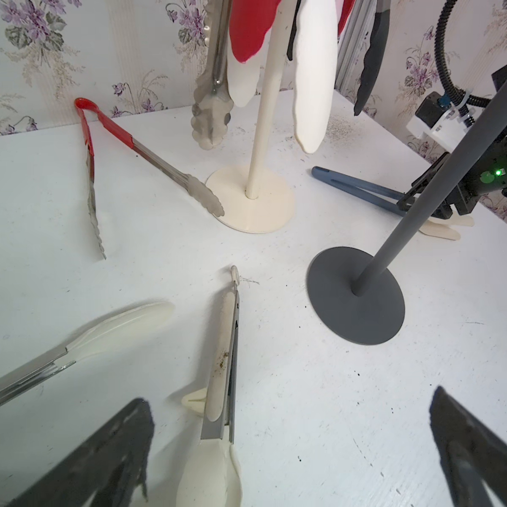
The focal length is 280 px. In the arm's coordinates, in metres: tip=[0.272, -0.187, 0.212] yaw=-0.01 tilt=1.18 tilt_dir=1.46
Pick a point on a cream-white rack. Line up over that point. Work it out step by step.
Cream-white rack: pixel (264, 131)
Spot straight below the gripper: (240, 469)
Offset right in the image ≈ -0.016 m, after correcting for the viewing angle (in raw pixels, the point is right of the landing spot)
Offset up in the image ≈ 0.306 m
Image right, in the arm's axes = (cos(yaw), sin(yaw)) = (cos(-0.01), sin(-0.01)) = (1.000, -0.010)
Image up, in the arm's axes = (-sin(yaw), cos(yaw)) = (0.010, 1.000)
Move = offset right × image right + offset up × image up = -0.016 × (1.000, -0.010) + 0.306 × (0.010, 1.000) = (-0.013, 0.306) m
Target = tip + move = (0.272, -0.187) + (-0.013, 0.306) = (0.259, 0.119) m
Length of the move = √((-0.013)² + 0.306²) = 0.306 m
Lined up to begin with (within 0.02 m)? 0.306 ≥ 0.02, so no
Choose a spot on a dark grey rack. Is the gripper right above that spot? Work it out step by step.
Dark grey rack: pixel (413, 219)
Spot straight below the gripper: (240, 469)
Offset right in the image ≈ 0.131 m
Offset up in the image ≈ 0.172 m
Image right, in the arm's axes = (cos(yaw), sin(yaw)) = (cos(-0.01), sin(-0.01)) = (1.000, -0.010)
Image up, in the arm's axes = (-sin(yaw), cos(yaw)) = (0.010, 1.000)
Move = offset right × image right + offset up × image up = 0.131 × (1.000, -0.010) + 0.172 × (0.010, 1.000) = (0.133, 0.171) m
Target = tip + move = (0.272, -0.187) + (0.133, 0.171) = (0.405, -0.016) m
Length of the move = √(0.133² + 0.171²) = 0.217 m
Lined up (within 0.02 m)? 0.217 ≥ 0.02, so no
